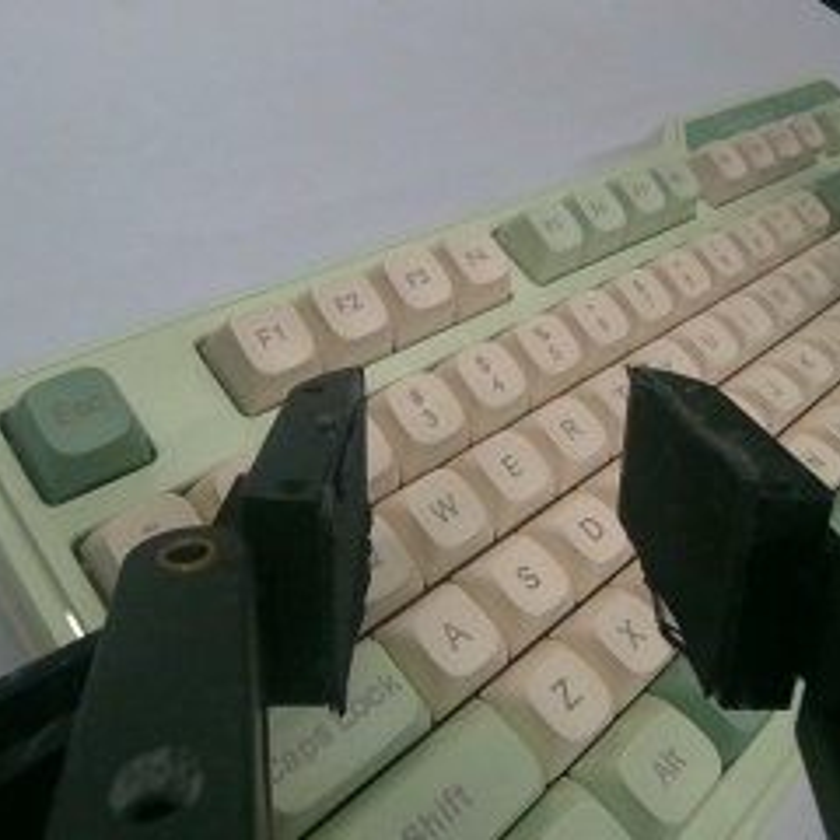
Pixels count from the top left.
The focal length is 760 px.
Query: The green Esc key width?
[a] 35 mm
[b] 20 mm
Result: b
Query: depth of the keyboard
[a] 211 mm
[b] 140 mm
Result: a
